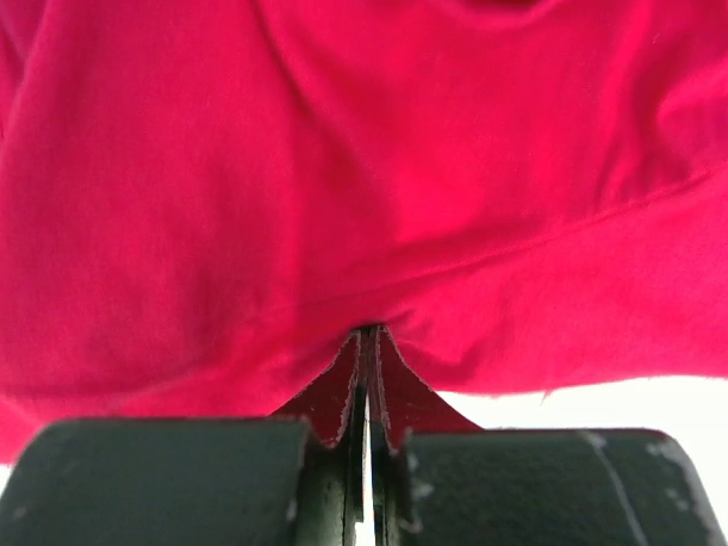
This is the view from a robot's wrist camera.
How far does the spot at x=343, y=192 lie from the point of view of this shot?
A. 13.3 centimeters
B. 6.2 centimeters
A. 13.3 centimeters
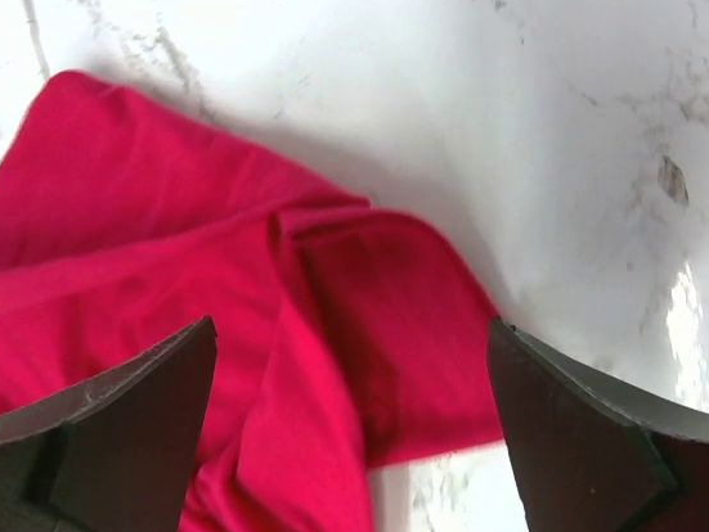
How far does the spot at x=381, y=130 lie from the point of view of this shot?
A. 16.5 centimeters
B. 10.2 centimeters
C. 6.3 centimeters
A. 16.5 centimeters
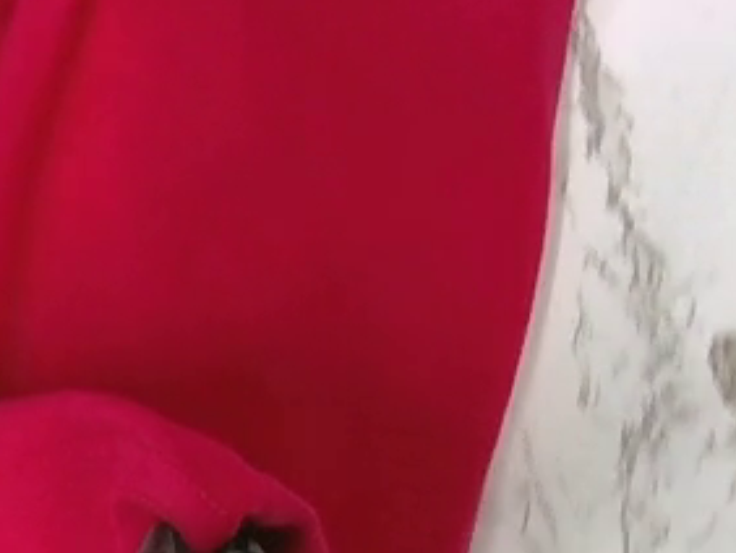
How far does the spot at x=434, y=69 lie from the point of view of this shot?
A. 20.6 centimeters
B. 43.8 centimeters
A. 20.6 centimeters
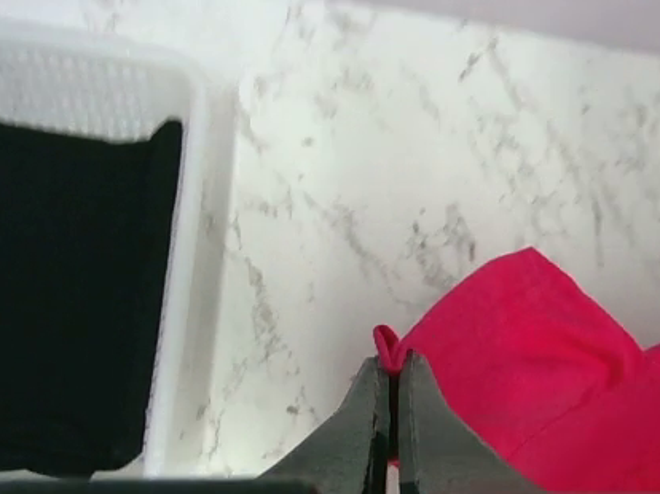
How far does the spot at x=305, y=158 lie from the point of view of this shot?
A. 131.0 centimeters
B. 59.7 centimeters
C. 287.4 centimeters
B. 59.7 centimeters
